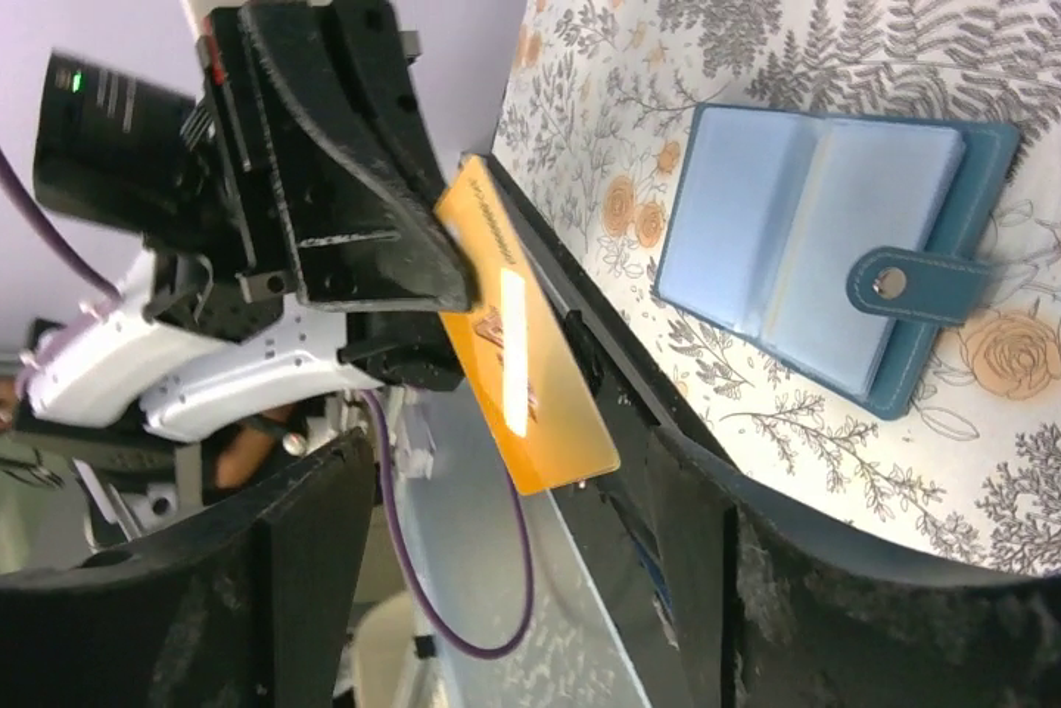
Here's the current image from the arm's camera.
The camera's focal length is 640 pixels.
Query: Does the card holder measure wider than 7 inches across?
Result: nope
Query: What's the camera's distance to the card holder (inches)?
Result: around 9.8 inches
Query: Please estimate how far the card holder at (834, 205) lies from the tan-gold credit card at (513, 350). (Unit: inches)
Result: around 6.3 inches
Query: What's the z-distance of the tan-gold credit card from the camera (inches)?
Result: around 6.7 inches
